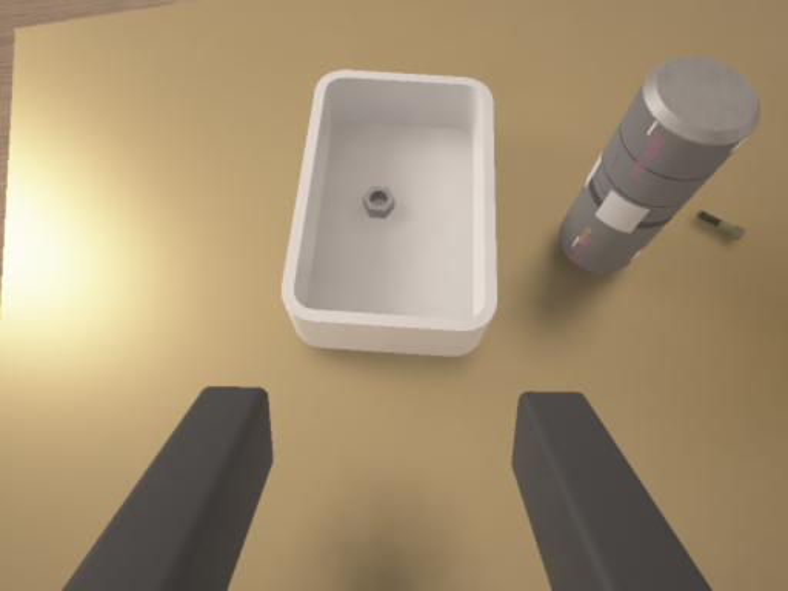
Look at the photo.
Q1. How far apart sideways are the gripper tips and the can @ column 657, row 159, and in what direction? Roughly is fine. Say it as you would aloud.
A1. Twelve centimetres to the right

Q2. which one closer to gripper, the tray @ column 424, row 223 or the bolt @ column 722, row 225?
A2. The tray

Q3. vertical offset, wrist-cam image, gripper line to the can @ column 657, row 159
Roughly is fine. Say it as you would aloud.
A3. Four centimetres up

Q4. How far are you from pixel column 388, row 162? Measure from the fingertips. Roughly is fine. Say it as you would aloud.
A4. Thirty centimetres

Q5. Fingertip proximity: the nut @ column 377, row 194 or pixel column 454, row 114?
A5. The nut @ column 377, row 194

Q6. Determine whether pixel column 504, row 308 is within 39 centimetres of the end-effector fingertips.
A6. Yes

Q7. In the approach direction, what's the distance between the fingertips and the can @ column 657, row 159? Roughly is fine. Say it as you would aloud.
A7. Sixteen centimetres

